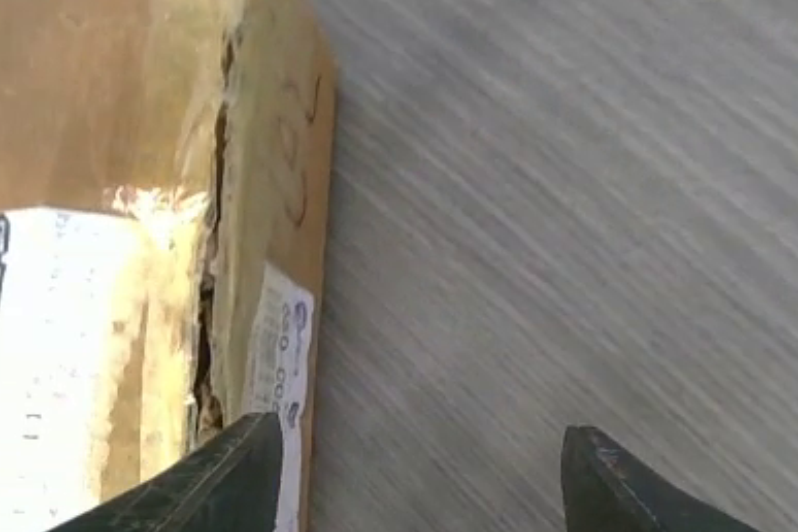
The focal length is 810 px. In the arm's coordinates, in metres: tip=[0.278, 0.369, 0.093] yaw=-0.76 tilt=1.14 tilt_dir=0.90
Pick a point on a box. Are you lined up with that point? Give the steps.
Box: at (114, 281)
Where the gripper would land if lowered straight down: (471, 481)
Gap right in the picture ≈ -0.061 m
Gap up in the picture ≈ 0.033 m
Picture right, in the arm's axes = (cos(yaw), sin(yaw)) = (cos(-0.76), sin(-0.76)) = (0.725, -0.689)
Picture up, in the arm's axes = (-sin(yaw), cos(yaw)) = (0.689, 0.725)
Move = gap right * picture right + gap up * picture up = -0.061 * (0.725, -0.689) + 0.033 * (0.689, 0.725) = (-0.021, 0.066) m
New position = tip + move = (0.278, 0.369) + (-0.021, 0.066) = (0.257, 0.435) m
Distance to move = sqrt((-0.021)^2 + 0.066^2) = 0.069 m
Lined up (within 0.02 m)? 0.069 >= 0.02, so no
